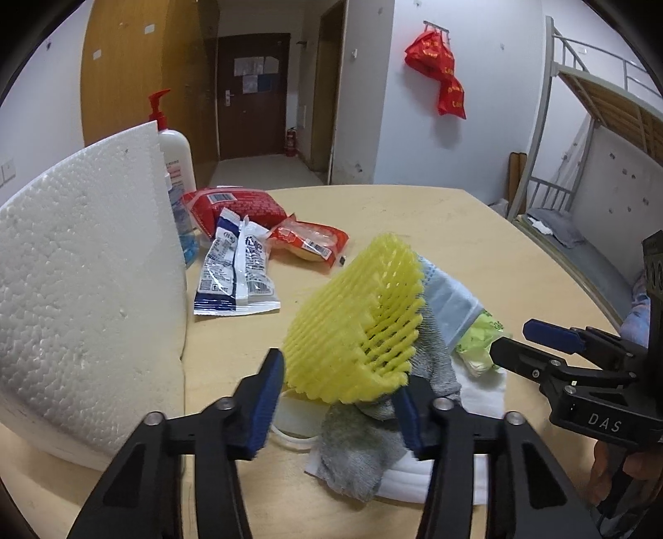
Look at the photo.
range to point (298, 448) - 133 mm.
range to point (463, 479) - 44 mm.
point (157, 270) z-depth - 137 mm.
